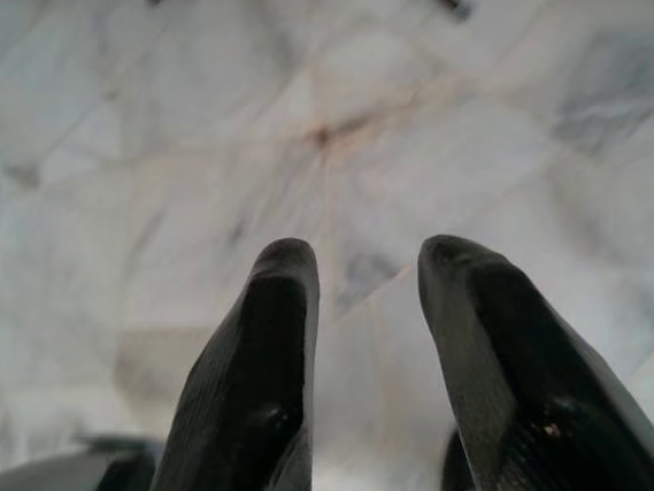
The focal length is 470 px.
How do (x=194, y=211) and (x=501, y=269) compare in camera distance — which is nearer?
(x=501, y=269)

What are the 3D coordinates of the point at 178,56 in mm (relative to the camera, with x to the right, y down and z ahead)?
(-297, -378, 907)

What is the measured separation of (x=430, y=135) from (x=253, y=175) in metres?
0.308

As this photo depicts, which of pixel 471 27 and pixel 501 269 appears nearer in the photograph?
pixel 501 269

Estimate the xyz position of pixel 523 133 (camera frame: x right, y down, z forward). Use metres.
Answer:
(0.325, -0.185, 0.765)

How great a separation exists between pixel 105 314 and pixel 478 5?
87.0 centimetres

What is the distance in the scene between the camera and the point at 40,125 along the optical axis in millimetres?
960

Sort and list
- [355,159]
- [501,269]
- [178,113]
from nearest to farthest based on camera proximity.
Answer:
[501,269] < [355,159] < [178,113]

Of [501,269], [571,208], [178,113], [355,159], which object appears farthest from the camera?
[178,113]

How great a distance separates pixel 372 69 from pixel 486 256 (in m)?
0.792

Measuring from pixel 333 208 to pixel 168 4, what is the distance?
60.3cm

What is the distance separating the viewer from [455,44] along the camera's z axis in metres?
0.807

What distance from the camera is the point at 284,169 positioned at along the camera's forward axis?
792 millimetres

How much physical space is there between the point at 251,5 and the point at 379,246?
0.561 m

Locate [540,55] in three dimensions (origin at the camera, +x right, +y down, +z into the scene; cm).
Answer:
(37.7, -33.5, 80.8)

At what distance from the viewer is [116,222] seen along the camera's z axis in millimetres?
854

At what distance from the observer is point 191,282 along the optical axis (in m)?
0.791

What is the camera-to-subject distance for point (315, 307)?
0.076 meters

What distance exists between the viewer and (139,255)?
827 mm

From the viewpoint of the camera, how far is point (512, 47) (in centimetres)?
81.0

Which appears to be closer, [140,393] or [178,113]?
[140,393]

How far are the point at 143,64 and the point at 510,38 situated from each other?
0.712 meters

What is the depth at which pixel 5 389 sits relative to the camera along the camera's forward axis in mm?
841
